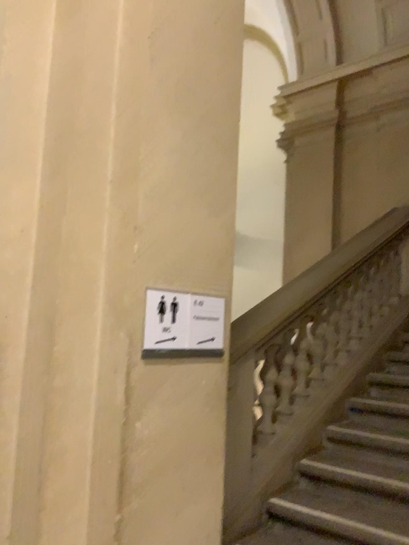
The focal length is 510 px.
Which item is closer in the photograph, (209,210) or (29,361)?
(29,361)

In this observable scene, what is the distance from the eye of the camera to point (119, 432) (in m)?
1.66

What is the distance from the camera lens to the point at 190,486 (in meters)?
1.87

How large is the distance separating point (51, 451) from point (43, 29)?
4.87ft

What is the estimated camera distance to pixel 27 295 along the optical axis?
69.6 inches

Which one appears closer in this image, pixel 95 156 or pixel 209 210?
pixel 95 156

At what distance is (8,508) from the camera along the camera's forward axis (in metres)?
1.68

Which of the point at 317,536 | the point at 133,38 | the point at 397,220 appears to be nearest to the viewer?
the point at 133,38

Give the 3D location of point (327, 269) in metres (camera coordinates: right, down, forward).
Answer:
(0.92, -0.02, 3.80)

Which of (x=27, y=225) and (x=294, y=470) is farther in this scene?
(x=294, y=470)

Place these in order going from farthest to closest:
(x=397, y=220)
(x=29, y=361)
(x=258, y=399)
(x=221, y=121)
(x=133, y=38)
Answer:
(x=397, y=220), (x=258, y=399), (x=221, y=121), (x=133, y=38), (x=29, y=361)

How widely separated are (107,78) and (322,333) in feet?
8.21

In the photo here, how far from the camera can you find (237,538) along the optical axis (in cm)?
259

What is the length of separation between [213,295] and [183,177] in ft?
1.56

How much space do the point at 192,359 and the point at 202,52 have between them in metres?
1.21

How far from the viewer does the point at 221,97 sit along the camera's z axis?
2.09 metres

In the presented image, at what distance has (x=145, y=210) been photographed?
69.2 inches

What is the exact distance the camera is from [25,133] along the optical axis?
5.84ft

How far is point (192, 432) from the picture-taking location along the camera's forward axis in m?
1.89

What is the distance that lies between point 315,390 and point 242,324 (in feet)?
2.97

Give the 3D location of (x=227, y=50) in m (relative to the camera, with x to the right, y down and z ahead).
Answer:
(0.10, -0.94, 2.14)

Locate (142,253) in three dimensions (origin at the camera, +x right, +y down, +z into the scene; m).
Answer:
(-0.21, -0.07, 1.75)

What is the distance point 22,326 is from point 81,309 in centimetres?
21
